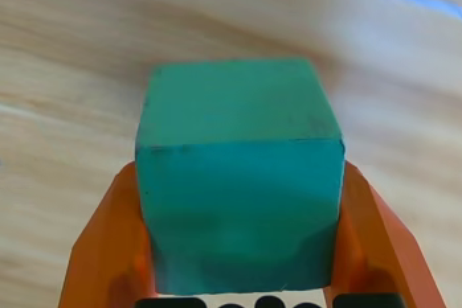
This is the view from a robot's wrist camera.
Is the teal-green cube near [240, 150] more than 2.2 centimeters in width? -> yes
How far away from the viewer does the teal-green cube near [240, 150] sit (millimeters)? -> roughly 103 millimeters
